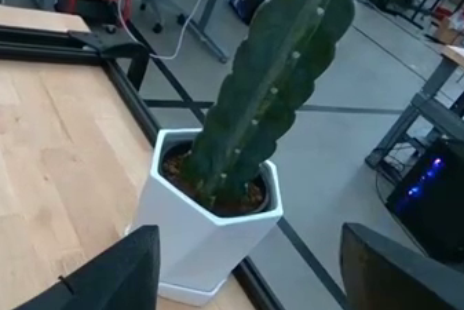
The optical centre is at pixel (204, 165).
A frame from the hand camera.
**Question:** camera frame is x right, y down, z forward. where is the green cactus, in m?
**Answer:** (0.057, -0.080, 0.338)

